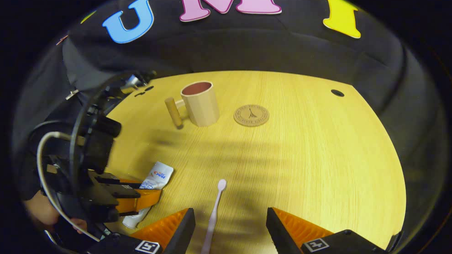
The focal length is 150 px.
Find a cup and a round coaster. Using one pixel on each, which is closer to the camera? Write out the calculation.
Cup: at (199, 105), depth ≈ 31.0 cm
Round coaster: at (252, 115), depth ≈ 36.3 cm
Compare the depths: 31.0 < 36.3
Closer to the camera: cup
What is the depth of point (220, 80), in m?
0.536
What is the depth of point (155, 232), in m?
0.088
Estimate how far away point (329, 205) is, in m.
0.187
